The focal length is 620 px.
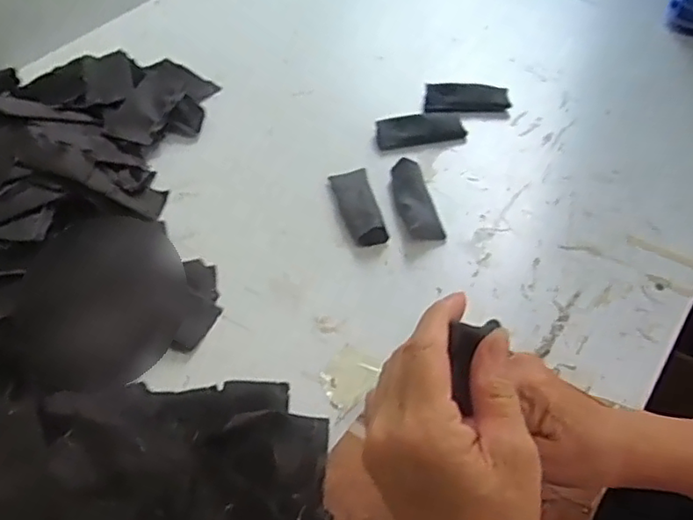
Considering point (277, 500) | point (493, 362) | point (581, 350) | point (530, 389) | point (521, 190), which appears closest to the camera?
point (493, 362)

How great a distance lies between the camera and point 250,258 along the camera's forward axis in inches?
24.42

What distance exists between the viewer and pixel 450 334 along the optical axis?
10.35 inches

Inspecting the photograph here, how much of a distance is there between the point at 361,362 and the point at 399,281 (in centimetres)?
9.7

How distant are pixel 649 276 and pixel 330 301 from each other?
30.7 cm

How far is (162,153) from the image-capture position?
0.73 m

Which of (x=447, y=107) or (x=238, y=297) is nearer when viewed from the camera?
(x=238, y=297)

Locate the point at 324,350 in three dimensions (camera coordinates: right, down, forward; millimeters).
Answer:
(-19, 80, 551)

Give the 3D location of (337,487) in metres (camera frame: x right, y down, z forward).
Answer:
(-0.006, 0.168, 0.457)

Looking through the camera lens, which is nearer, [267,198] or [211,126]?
[267,198]

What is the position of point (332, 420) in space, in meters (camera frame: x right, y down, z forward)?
(-0.011, 0.131, 0.505)

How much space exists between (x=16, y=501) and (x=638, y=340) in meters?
0.50

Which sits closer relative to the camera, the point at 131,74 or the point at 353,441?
the point at 353,441

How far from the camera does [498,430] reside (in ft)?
0.81

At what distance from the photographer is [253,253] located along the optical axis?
62.6 cm

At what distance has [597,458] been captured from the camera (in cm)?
32.8

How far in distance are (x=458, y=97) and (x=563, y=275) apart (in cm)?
28.2

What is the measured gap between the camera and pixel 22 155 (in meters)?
0.61

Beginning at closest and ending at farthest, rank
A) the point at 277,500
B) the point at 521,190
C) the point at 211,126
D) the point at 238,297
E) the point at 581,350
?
the point at 277,500 → the point at 581,350 → the point at 238,297 → the point at 521,190 → the point at 211,126

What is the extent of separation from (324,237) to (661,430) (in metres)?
0.37

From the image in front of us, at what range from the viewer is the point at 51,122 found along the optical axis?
68.7 centimetres

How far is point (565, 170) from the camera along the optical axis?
675mm

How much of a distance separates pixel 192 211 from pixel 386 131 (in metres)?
0.24
